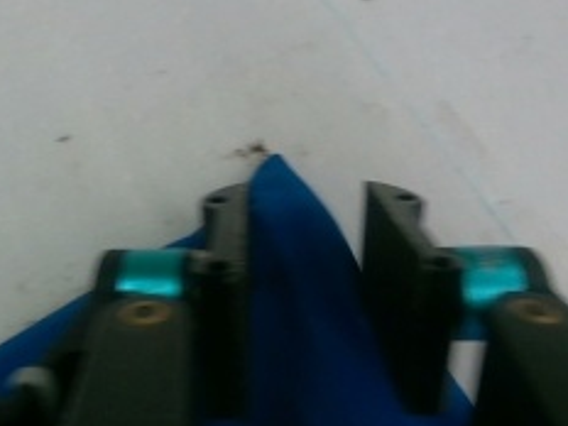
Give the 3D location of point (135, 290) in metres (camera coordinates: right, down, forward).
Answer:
(-0.021, 0.011, 0.074)

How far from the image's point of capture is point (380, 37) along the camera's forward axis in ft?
0.462

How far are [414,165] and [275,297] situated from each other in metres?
0.051

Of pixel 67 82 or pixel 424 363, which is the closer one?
pixel 424 363

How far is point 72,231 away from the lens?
110 mm

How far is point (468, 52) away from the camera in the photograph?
0.143 m

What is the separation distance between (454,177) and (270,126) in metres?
0.044

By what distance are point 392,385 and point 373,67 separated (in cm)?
8.0

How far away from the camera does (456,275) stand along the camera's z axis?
76mm

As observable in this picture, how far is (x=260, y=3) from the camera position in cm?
14.1

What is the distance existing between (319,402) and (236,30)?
93mm

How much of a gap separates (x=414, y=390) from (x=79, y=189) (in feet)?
0.258

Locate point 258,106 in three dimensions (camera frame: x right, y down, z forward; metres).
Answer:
(-0.006, -0.025, 0.128)

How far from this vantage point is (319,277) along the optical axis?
0.329 ft

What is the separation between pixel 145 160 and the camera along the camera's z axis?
0.388ft

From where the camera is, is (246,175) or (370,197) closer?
(370,197)

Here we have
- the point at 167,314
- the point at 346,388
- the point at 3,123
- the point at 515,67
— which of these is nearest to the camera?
the point at 167,314

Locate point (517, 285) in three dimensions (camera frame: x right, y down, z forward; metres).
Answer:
(0.033, 0.010, 0.078)

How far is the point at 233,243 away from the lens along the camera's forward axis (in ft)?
0.265

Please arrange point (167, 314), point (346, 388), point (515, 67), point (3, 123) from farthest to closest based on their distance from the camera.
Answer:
point (515, 67) > point (3, 123) > point (346, 388) > point (167, 314)

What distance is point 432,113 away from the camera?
133 mm

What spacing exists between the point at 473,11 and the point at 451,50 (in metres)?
0.016

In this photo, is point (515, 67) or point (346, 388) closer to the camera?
point (346, 388)
